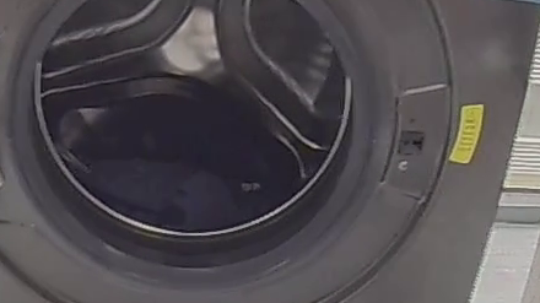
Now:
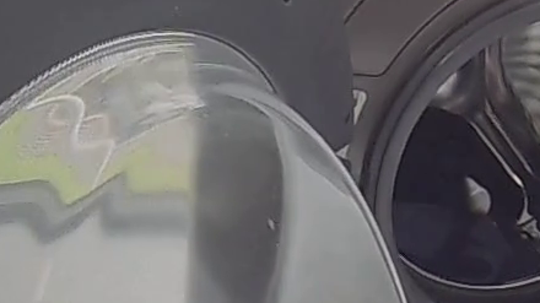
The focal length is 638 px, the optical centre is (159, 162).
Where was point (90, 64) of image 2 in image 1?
out of view
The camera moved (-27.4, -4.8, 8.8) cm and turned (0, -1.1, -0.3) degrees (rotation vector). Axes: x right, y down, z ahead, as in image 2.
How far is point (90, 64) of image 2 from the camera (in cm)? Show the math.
Match in image 1: out of view, so can't triangulate
Estimated depth ≈ 19.7 cm
